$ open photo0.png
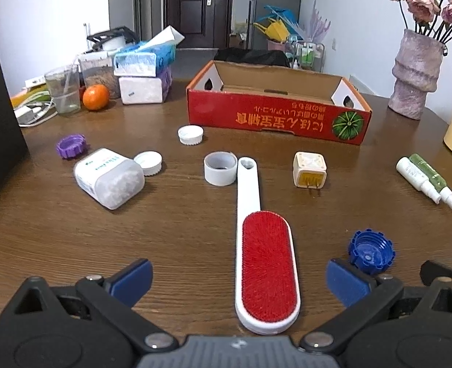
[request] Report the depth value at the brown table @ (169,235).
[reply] 300 mm
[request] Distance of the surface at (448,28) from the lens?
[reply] 419 mm
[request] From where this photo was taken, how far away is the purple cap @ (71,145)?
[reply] 434 mm
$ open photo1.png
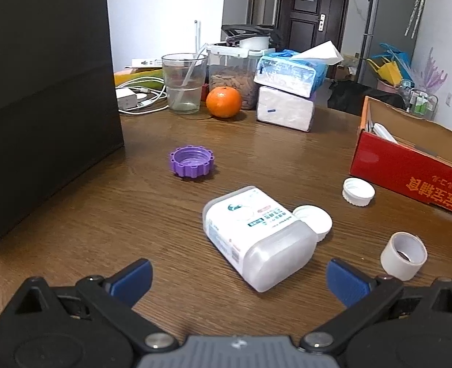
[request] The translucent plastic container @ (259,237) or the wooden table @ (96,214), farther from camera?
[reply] the wooden table
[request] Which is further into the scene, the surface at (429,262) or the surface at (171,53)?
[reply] the surface at (171,53)
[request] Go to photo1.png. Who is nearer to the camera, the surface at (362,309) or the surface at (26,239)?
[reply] the surface at (362,309)
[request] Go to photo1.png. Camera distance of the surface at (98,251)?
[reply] 236 mm
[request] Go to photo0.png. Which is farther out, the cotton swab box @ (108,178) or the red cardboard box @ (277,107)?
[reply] the red cardboard box
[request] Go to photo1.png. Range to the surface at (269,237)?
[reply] 205 mm
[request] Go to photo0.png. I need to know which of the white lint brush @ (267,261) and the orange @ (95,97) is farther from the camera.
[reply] the orange
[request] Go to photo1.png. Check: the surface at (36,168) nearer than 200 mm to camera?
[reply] no
